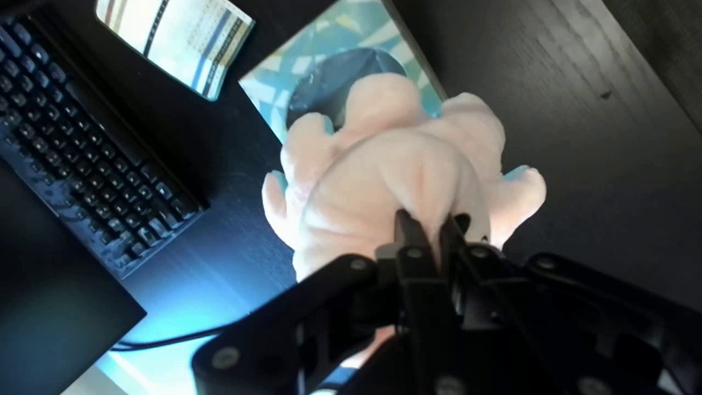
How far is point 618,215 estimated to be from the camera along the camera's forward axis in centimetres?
39.2

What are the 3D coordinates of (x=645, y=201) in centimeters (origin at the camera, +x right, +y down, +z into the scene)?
(27.7, 0.3, 38.2)

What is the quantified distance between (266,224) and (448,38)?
279 millimetres

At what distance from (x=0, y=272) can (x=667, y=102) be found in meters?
0.600

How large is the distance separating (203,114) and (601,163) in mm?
405

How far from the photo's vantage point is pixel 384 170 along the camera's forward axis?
6.46 inches

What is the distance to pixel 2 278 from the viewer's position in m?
0.351

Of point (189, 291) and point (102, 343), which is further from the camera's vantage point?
point (189, 291)

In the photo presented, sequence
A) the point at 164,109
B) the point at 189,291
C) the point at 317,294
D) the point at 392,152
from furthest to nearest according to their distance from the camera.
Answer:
1. the point at 189,291
2. the point at 164,109
3. the point at 392,152
4. the point at 317,294

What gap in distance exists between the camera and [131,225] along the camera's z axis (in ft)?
1.517

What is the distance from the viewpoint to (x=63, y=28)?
0.431 meters

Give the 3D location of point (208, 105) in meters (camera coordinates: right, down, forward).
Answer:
(-0.155, -0.100, 0.432)

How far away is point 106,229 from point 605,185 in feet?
1.768

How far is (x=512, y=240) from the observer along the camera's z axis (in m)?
0.422

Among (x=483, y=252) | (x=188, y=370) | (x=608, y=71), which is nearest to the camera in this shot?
(x=188, y=370)

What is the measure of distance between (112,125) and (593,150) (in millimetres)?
486

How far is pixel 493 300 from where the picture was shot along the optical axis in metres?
0.102

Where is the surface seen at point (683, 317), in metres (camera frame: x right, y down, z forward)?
(0.079, 0.029, 0.097)

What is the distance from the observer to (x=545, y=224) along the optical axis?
40.9 cm

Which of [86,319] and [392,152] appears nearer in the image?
[392,152]

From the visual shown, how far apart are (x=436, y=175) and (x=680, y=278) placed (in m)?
0.391

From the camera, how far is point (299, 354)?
94 mm

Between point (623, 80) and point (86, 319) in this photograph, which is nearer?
point (623, 80)
